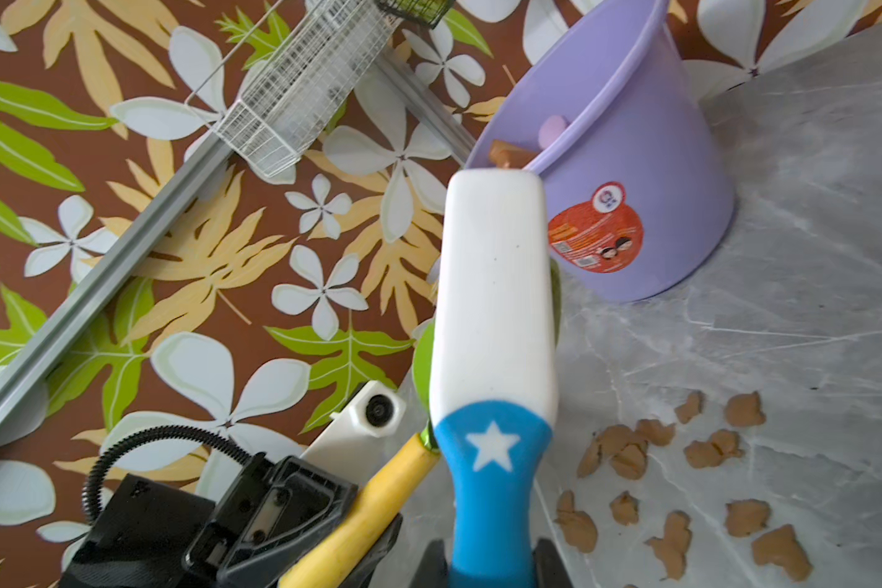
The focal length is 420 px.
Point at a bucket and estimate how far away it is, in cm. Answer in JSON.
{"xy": [637, 182], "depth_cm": 30.5}
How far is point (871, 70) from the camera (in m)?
0.345
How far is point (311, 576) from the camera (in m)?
0.200
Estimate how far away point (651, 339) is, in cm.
36.6
